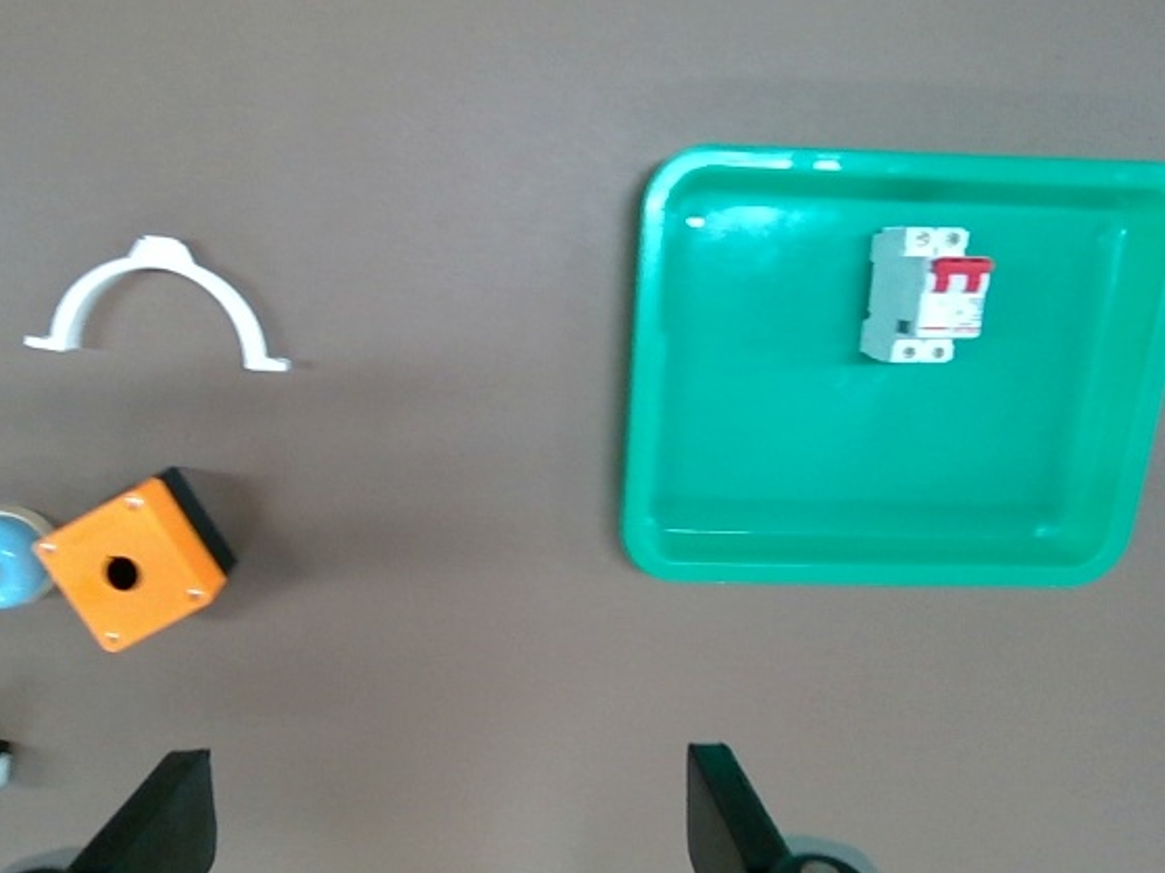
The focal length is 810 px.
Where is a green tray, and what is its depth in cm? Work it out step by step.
Pixel: (792, 459)
Edges: (888, 581), (905, 155)
Size in pixels = sqrt((905 - 888)^2 + (581 - 155)^2) = 426 px
Physical size: about 26.5 cm
Depth = focal length * physical size / size in pixels = 810 * 26.5 / 426 = 50.4 cm
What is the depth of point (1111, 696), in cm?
57.9
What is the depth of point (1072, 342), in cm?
51.3
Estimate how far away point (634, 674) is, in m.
0.563
